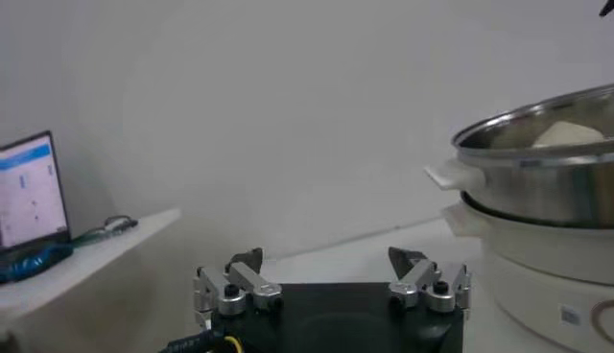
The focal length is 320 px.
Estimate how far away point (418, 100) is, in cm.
67.2
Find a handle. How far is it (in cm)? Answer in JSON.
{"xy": [455, 176], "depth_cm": 35.0}
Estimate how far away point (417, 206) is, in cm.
72.0
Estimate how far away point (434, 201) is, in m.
0.714
